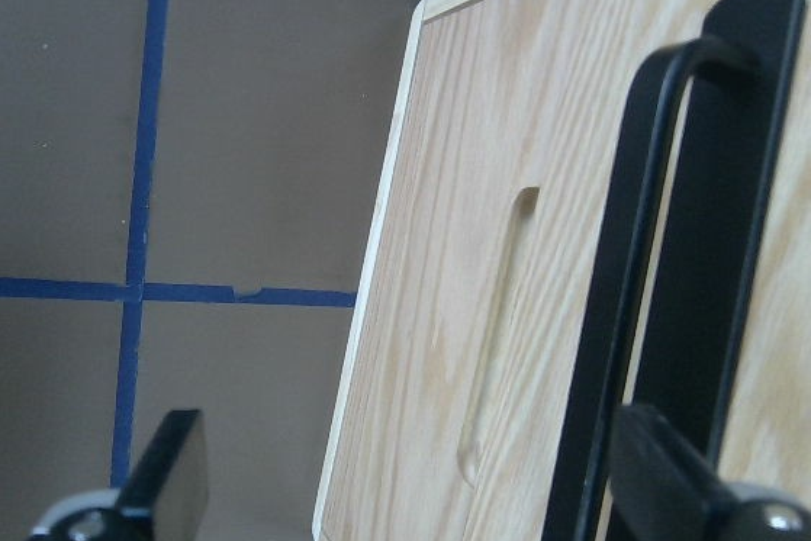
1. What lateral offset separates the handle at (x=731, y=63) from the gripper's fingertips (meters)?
right: 0.084 m
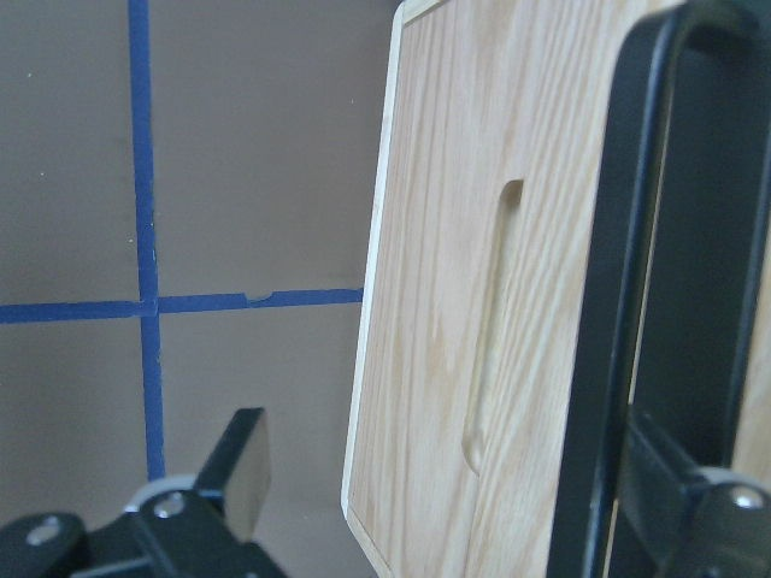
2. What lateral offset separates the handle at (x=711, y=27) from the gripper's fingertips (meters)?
right: 0.061 m
